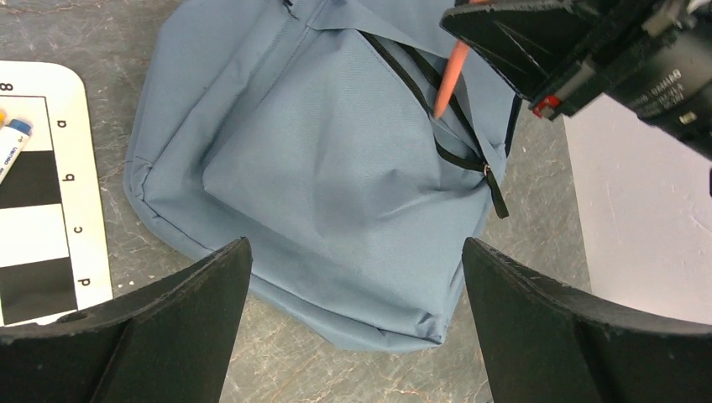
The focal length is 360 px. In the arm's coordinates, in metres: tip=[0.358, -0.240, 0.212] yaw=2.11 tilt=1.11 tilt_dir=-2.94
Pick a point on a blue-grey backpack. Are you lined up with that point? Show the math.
Blue-grey backpack: pixel (292, 153)
Going straight down, the gripper lands at: (229, 249)
Gap right in the picture ≈ 0.015 m
Gap up in the picture ≈ 0.067 m
Picture right, in the arm's axes = (cos(yaw), sin(yaw)) = (cos(2.11), sin(2.11)) = (-0.513, 0.858)
Picture up, in the arm's axes = (-sin(yaw), cos(yaw)) = (-0.858, -0.513)
Move = gap right * picture right + gap up * picture up = 0.015 * (-0.513, 0.858) + 0.067 * (-0.858, -0.513) = (-0.065, -0.022) m
Goal = tip + move = (0.358, -0.240) + (-0.065, -0.022) = (0.293, -0.262) m
Distance to move = sqrt((-0.065)^2 + (-0.022)^2) = 0.069 m
Lined up (within 0.02 m)? 0.069 >= 0.02, so no
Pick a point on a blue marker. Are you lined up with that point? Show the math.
Blue marker: pixel (13, 132)
Going straight down, the gripper lands at: (229, 249)
Gap right in the picture ≈ -0.143 m
Gap up in the picture ≈ 0.075 m
Picture right, in the arm's axes = (cos(yaw), sin(yaw)) = (cos(2.11), sin(2.11)) = (-0.513, 0.858)
Picture up, in the arm's axes = (-sin(yaw), cos(yaw)) = (-0.858, -0.513)
Move = gap right * picture right + gap up * picture up = -0.143 * (-0.513, 0.858) + 0.075 * (-0.858, -0.513) = (0.009, -0.161) m
Goal = tip + move = (0.358, -0.240) + (0.009, -0.161) = (0.367, -0.401) m
Distance to move = sqrt(0.009^2 + (-0.161)^2) = 0.161 m
Lined up (within 0.02 m)? 0.161 >= 0.02, so no
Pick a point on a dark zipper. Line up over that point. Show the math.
Dark zipper: pixel (433, 77)
Going straight down, the gripper lands at: (229, 249)
Gap right in the picture ≈ 0.132 m
Gap up in the picture ≈ 0.145 m
Picture right, in the arm's axes = (cos(yaw), sin(yaw)) = (cos(2.11), sin(2.11)) = (-0.513, 0.858)
Picture up, in the arm's axes = (-sin(yaw), cos(yaw)) = (-0.858, -0.513)
Move = gap right * picture right + gap up * picture up = 0.132 * (-0.513, 0.858) + 0.145 * (-0.858, -0.513) = (-0.192, 0.039) m
Goal = tip + move = (0.358, -0.240) + (-0.192, 0.039) = (0.166, -0.201) m
Distance to move = sqrt((-0.192)^2 + 0.039^2) = 0.196 m
Lined up before moving (within 0.02 m)? 0.196 >= 0.02, so no
